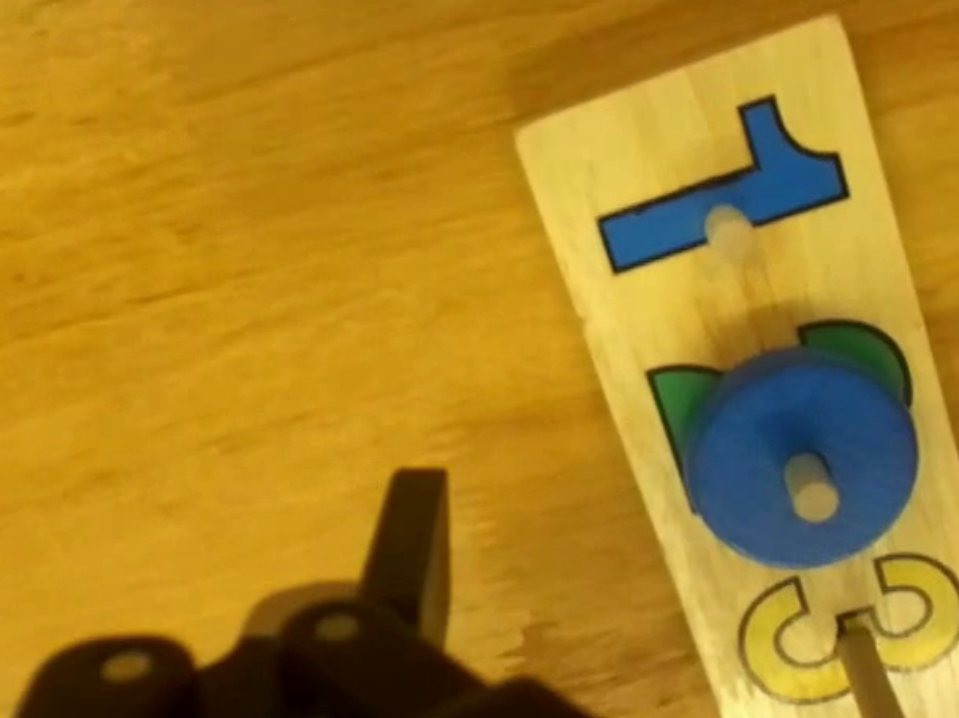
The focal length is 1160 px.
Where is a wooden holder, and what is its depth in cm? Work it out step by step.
Position in the image: (681, 111)
Edges: (639, 488), (942, 384)
Span in the image = √((942 - 639)² + (488 - 384)²) = 320 px
True span ≈ 5.5 cm
Depth = focal length · true span / span in the image = 1160 · 5.5 / 320 = 19.9 cm
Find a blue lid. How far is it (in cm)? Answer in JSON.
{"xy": [744, 479], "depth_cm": 19.0}
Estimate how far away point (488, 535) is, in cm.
21.5
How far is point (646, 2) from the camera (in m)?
0.183
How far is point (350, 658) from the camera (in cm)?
10.8
